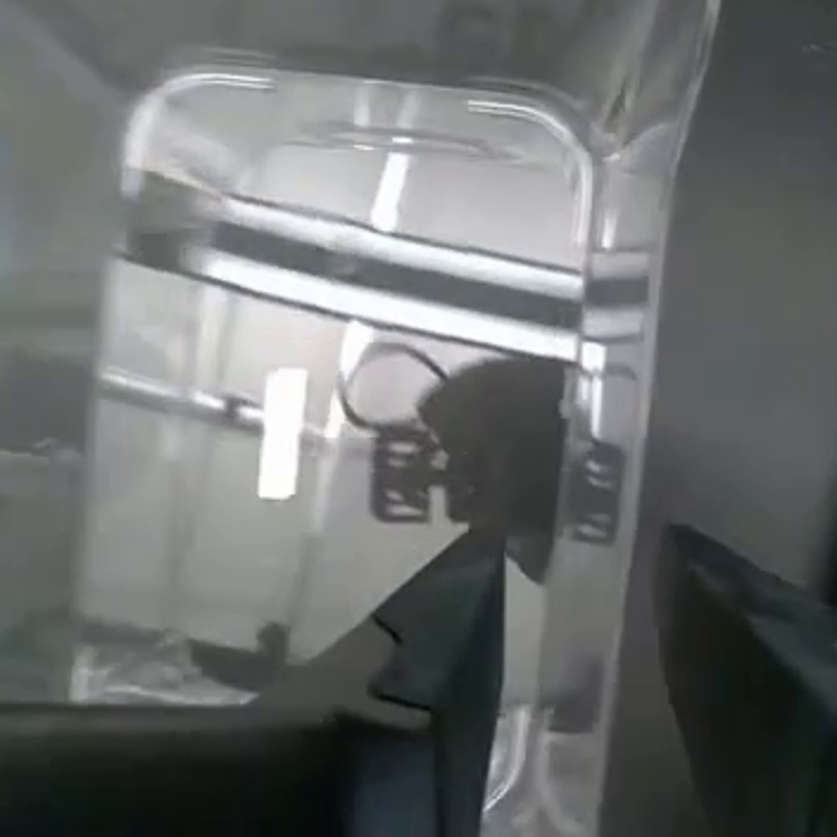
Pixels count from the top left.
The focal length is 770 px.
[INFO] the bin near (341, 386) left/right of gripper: Left
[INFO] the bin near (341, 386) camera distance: 23.7 cm
